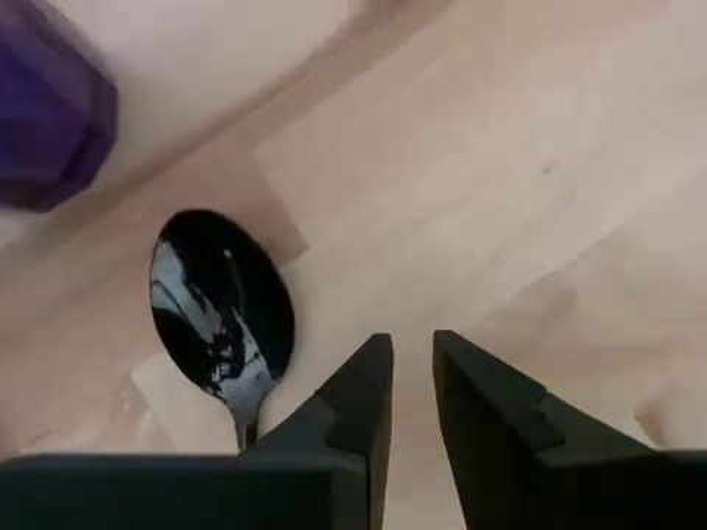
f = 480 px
From this photo, how wide is the dark metal spoon (millimeters)? Answer: About 36 mm, judging by the image.
From end to end, how long is the dark metal spoon (millimeters)? Answer: Approximately 52 mm.
Need depth of the dark metal spoon from the camera. Use millimeters. Answer: Looks like 127 mm.
